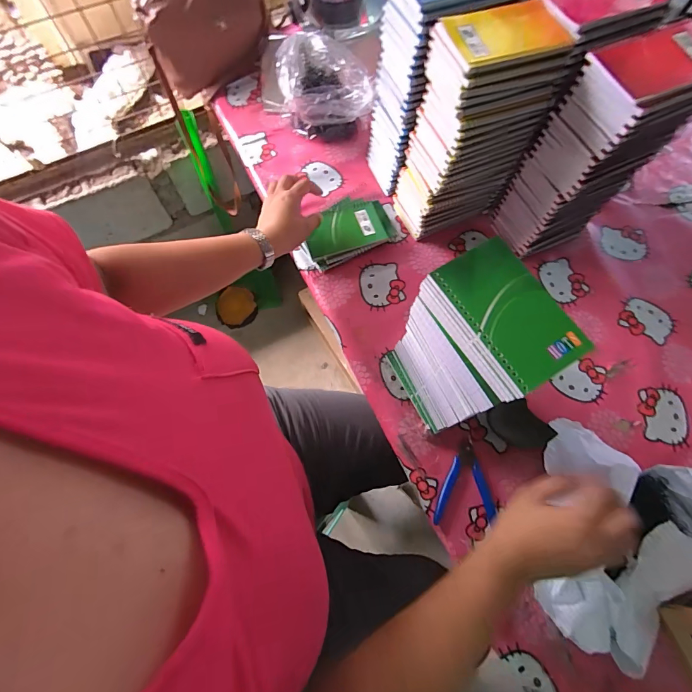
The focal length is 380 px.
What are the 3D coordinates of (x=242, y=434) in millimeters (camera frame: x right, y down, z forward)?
(-77, 65, 277)

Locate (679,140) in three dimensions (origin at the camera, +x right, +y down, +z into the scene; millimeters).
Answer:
(642, -396, 722)

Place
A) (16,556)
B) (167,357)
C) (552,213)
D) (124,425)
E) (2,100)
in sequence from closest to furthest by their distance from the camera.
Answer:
(16,556) < (124,425) < (167,357) < (552,213) < (2,100)

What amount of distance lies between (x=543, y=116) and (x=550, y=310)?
309 millimetres

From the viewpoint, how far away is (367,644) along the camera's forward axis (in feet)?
1.14

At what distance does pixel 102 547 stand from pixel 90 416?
0.207 ft

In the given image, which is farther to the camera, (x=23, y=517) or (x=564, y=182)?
(x=564, y=182)

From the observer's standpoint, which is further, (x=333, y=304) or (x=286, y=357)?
(x=286, y=357)

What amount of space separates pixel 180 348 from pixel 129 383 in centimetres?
5.3

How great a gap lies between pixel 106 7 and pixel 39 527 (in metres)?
0.93

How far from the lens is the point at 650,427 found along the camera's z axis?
0.54m

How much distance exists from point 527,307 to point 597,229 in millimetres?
454

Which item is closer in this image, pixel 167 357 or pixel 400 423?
pixel 167 357

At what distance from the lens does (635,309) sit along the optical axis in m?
0.61

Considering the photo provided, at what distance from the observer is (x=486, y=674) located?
1002 mm

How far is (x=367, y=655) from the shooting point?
33.8cm

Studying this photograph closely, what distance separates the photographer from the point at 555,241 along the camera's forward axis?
64.2cm

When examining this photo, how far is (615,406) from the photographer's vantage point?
554 millimetres

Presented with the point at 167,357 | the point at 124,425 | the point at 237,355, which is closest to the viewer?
the point at 124,425

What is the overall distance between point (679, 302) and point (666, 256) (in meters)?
0.09

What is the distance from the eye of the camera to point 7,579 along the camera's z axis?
0.14 m

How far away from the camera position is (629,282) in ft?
2.05

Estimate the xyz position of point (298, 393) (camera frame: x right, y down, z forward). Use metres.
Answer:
(-0.073, 0.074, 0.585)
